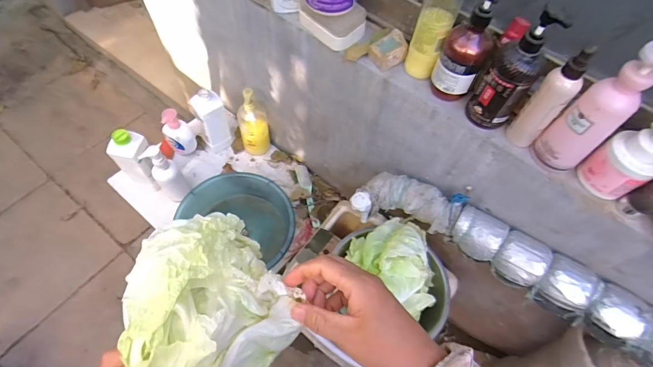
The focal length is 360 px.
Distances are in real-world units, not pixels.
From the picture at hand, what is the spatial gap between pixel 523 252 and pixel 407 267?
254mm

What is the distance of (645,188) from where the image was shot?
0.530 meters

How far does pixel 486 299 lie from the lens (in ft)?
3.280

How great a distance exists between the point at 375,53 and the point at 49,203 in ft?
4.807

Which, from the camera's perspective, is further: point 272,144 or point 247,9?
point 272,144

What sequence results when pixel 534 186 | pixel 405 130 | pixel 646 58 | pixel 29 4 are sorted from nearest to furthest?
pixel 646 58, pixel 534 186, pixel 405 130, pixel 29 4

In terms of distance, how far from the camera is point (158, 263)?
0.309 meters

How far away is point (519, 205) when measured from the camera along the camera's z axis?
27.07 inches

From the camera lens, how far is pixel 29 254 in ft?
4.478

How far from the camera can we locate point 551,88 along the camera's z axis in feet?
1.689

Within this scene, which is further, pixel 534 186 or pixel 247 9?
pixel 247 9

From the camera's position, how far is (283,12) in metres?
0.742

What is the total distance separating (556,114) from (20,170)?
1.877m

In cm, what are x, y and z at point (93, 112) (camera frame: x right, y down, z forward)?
(-106.0, -32.3, 164.8)

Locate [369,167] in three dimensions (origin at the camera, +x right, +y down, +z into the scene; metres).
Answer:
(0.112, -0.041, 0.936)

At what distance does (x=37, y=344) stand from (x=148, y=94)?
1098 millimetres

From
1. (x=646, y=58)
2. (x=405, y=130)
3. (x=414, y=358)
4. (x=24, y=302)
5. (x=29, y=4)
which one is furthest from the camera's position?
(x=29, y=4)

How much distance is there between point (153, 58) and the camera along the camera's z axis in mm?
1802

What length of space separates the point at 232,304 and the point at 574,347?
2.530ft

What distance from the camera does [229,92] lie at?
45.61 inches

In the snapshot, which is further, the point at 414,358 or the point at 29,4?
the point at 29,4

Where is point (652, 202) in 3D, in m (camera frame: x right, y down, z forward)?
(0.460, 0.026, 0.512)

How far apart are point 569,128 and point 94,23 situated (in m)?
2.120
